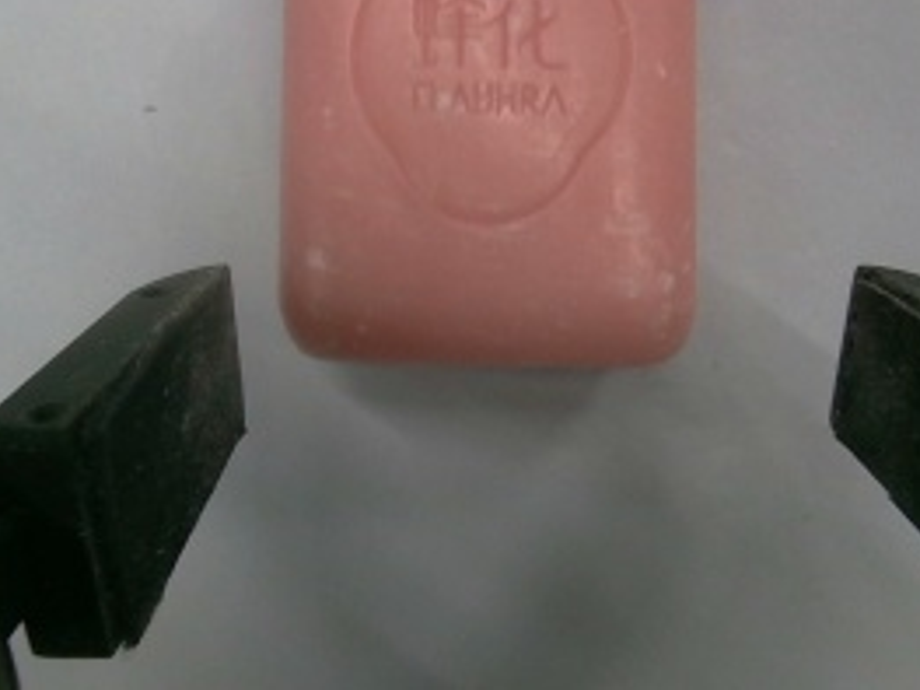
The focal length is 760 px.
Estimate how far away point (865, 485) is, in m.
0.12
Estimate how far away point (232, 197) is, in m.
0.12
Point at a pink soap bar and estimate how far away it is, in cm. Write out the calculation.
Pixel: (491, 22)
Opposite edges: (285, 108), (694, 108)
Apparent span = 694 − 285 = 409 px
Actual span ≈ 4.9 cm
Distance = focal length × actual span ÷ apparent span = 760 × 4.9 ÷ 409 = 9.1 cm
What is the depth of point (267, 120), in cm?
11.8
